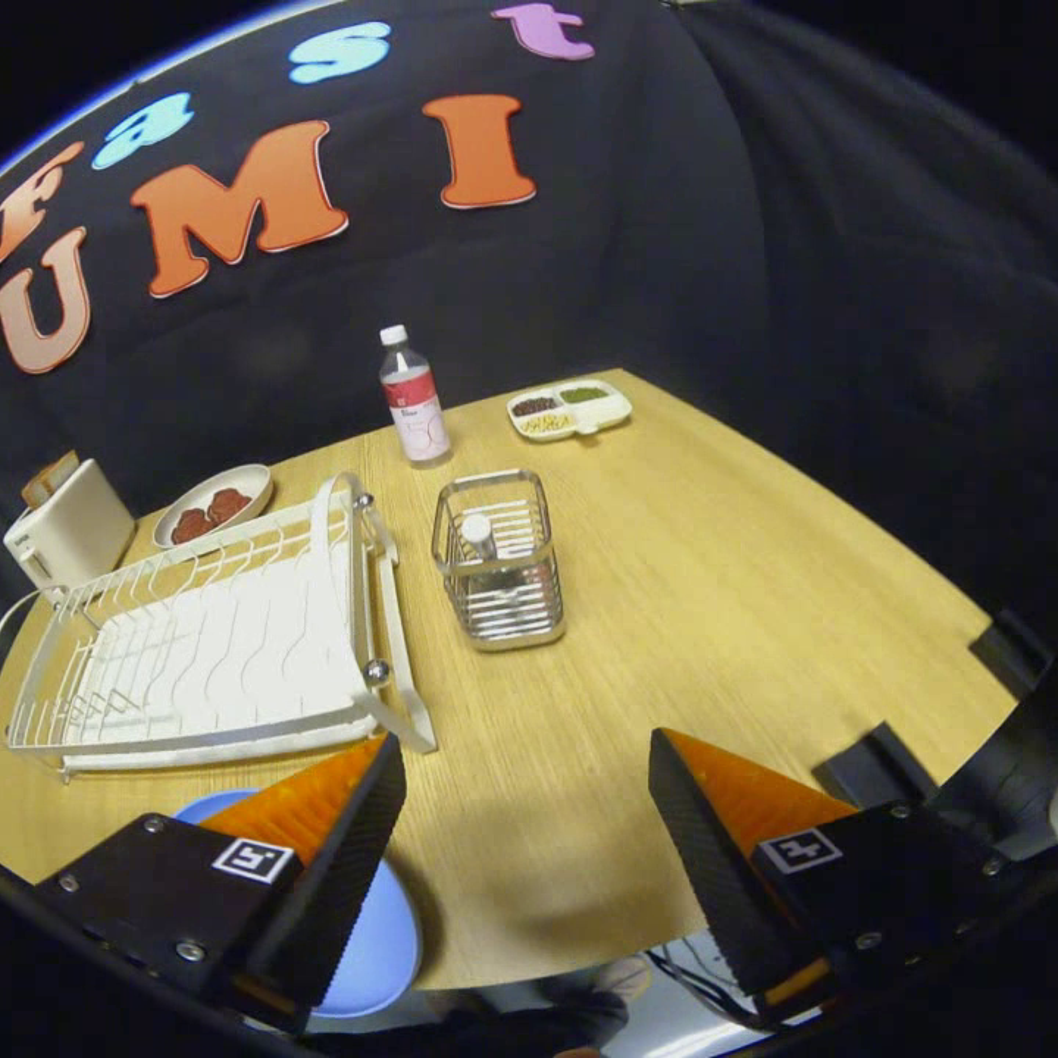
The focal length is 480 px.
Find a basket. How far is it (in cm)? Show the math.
Position in the image: (501, 581)
Edges: (439, 571), (554, 552)
Size in the image = √((554 - 439)² + (571 - 552)²) = 117 px
Real size ≈ 6.8 cm
Depth = focal length · real size / size in the image = 480 · 6.8 / 117 = 27.9 cm
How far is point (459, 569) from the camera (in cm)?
27.9
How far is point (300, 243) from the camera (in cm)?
52.1
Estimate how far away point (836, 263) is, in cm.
50.3
